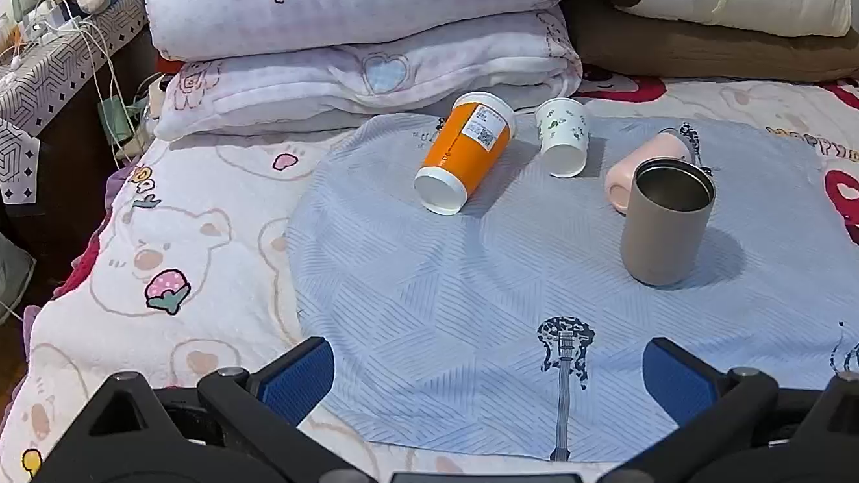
Tell me the width of the small white patterned cup @ (563, 135) in the real world. Use inches. Format: JSON
Answer:
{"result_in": 2.4}
For this image, determine the depth of the orange cup @ (468, 150). Use inches. Format: JSON
Answer:
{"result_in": 20.7}
As seen in the photo, which lies farther from the camera: the grey metal cup @ (667, 221) or the light blue cloth? Format: JSON
Answer:
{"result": "light blue cloth"}
depth from camera for the small white patterned cup @ (563, 135)
Use inches. Format: JSON
Answer:
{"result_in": 21.8}
